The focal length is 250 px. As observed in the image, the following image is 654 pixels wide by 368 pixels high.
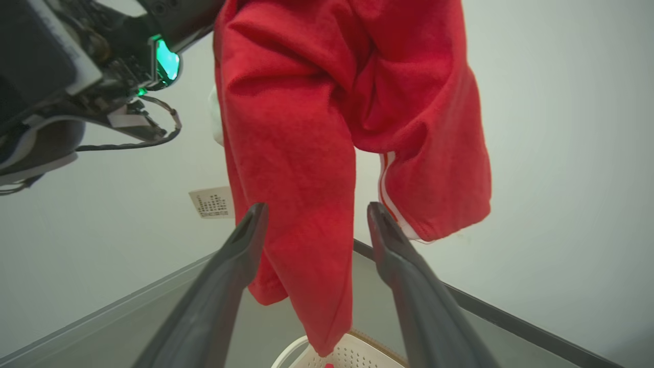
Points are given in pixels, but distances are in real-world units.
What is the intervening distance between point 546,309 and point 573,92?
0.423 metres

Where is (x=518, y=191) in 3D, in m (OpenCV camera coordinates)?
(0.365, -0.024, 0.472)

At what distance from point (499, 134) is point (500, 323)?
443 mm

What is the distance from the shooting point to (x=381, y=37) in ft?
0.405

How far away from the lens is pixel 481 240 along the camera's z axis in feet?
1.829

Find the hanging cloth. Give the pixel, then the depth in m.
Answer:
(306, 168), 0.140 m

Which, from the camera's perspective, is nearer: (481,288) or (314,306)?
(314,306)

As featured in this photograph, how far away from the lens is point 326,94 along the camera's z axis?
13.7 cm

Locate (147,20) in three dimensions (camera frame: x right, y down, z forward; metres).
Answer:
(-0.094, -0.096, 0.125)

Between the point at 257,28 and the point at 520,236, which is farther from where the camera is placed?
the point at 520,236

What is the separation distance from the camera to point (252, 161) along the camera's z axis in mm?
133

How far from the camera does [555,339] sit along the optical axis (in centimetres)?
50.8

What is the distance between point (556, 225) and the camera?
1.456 feet

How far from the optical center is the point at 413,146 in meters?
0.132

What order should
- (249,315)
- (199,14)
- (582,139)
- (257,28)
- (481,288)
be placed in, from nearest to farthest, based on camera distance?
(257,28) < (199,14) < (582,139) < (481,288) < (249,315)

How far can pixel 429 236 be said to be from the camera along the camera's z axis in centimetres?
15.2

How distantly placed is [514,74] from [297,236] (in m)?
0.493

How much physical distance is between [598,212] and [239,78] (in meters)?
0.565
